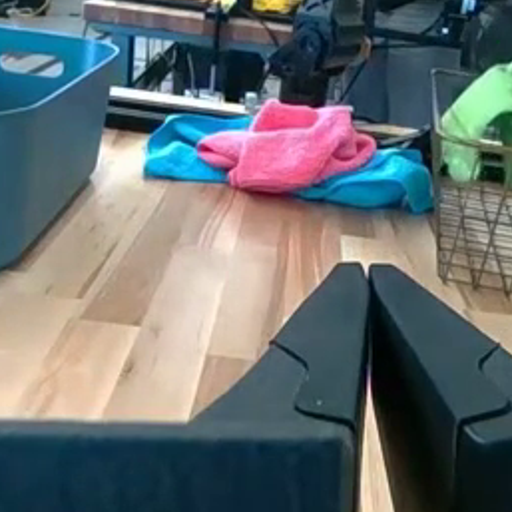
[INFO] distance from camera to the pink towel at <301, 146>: 62 cm.
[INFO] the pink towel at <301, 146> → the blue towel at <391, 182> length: 9 cm.
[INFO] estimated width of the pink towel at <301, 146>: 14 cm.
